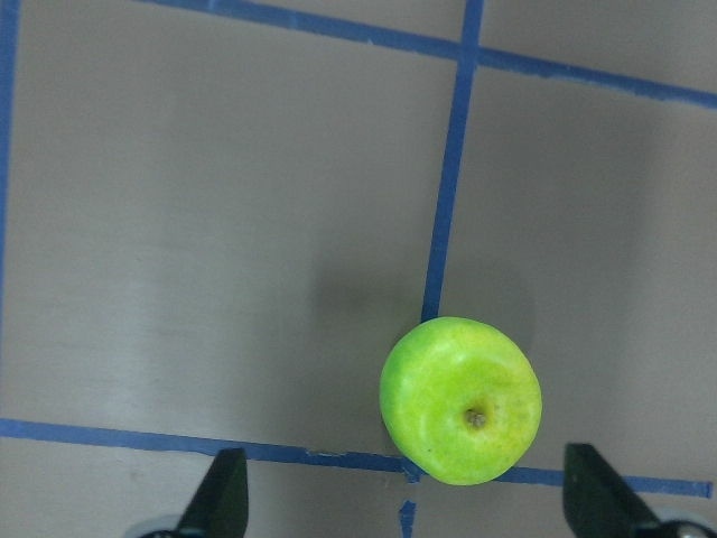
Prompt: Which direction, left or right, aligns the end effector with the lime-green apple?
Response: right

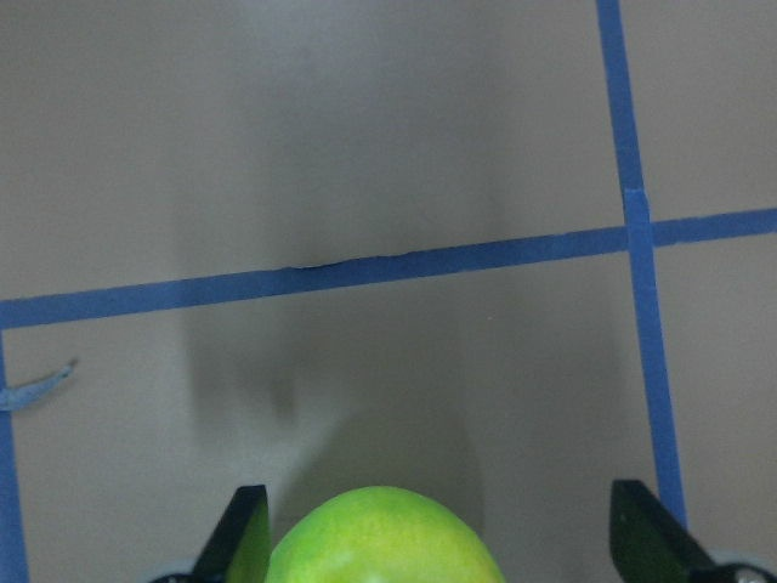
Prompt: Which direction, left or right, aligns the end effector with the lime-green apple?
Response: left

